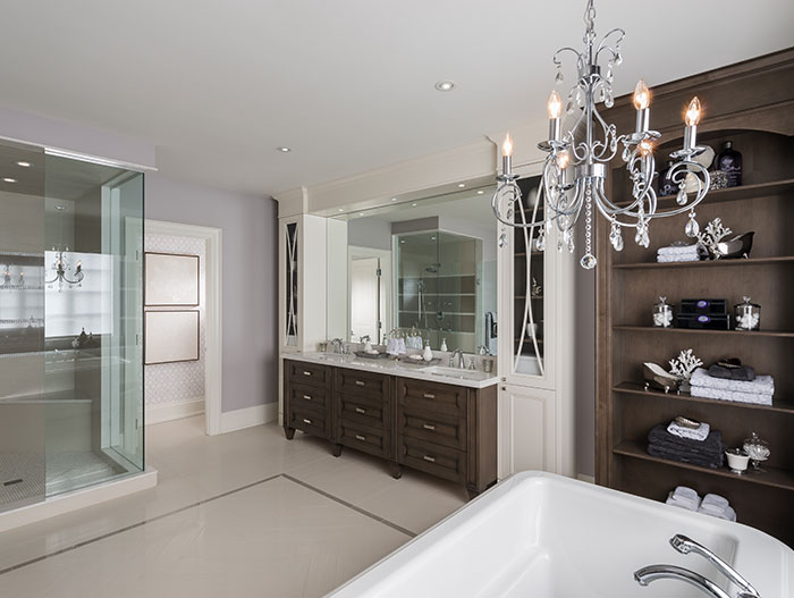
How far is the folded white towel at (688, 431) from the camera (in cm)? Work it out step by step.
Edge pixels: (666, 429), (710, 432)
Real size ~ 24.3 cm
Apparent size = sqrt((710 - 666)**2 + (432 - 429)**2) = 44 px
Focal length ~ 460 px
Distance from the camera = focal length * real size / apparent size = 460 * 24.3 / 44 = 254.0 cm
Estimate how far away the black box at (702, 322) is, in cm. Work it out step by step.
Edge pixels: (675, 321), (729, 323)
Real size ~ 30.1 cm
Apparent size = sqrt((729 - 675)**2 + (323 - 321)**2) = 54 px
Distance from the camera = focal length * real size / apparent size = 460 * 30.1 / 54 = 256.4 cm
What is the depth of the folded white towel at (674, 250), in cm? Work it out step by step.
Edge pixels: (657, 250), (697, 248)
Real size ~ 22.5 cm
Apparent size = sqrt((697 - 657)**2 + (250 - 248)**2) = 40 px
Distance from the camera = focal length * real size / apparent size = 460 * 22.5 / 40 = 258.8 cm
